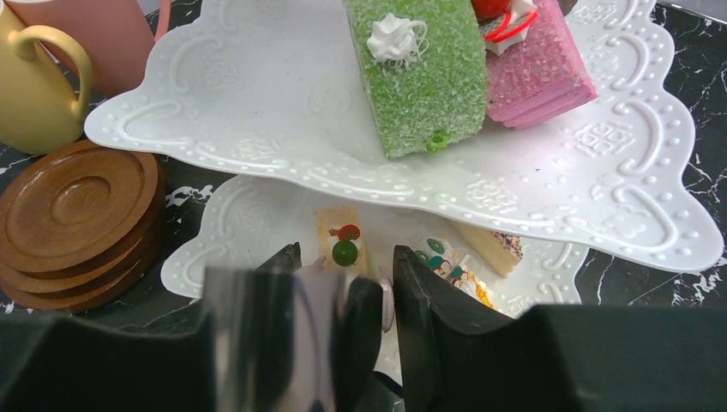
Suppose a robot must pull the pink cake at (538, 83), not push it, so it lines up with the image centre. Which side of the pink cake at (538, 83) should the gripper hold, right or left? left
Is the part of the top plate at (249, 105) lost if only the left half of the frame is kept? no
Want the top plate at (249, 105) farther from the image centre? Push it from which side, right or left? right
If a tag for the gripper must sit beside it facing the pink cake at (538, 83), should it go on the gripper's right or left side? right
